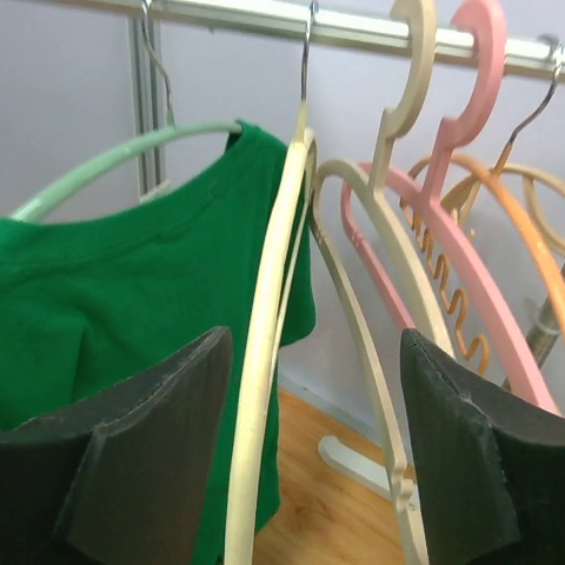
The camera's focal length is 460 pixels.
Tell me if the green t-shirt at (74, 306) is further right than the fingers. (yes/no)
no
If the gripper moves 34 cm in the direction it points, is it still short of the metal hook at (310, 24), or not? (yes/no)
no
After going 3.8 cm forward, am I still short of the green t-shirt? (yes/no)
yes
